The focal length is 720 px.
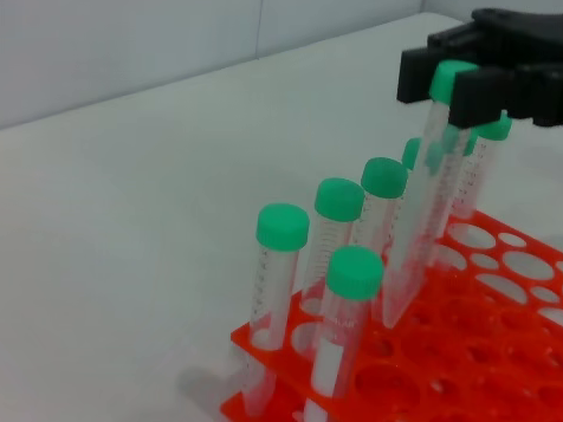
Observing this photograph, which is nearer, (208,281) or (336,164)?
(208,281)

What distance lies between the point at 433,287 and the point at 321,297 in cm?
7.8

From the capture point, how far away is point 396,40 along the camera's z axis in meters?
0.91

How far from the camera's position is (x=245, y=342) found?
32.0cm

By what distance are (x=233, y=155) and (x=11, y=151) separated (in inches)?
6.56

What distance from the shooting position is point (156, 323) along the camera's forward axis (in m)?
0.40

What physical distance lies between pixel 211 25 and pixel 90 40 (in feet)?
0.48

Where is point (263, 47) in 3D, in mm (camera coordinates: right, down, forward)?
(-20, -177, 784)

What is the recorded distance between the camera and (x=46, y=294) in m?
0.41

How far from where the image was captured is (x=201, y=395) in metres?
0.36

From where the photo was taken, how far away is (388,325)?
355 mm

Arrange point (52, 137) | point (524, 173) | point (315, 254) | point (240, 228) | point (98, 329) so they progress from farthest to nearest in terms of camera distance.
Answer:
point (524, 173), point (52, 137), point (240, 228), point (98, 329), point (315, 254)

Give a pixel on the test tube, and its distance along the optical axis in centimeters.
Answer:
[419, 205], 33.0 centimeters

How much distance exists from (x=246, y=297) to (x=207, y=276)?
30 mm

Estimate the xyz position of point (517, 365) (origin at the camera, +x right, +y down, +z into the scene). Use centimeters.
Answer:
(11.3, 7.4, 34.7)

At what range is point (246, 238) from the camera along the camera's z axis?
0.48 m

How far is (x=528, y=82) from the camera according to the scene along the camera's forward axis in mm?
278

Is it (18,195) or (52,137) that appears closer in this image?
(18,195)
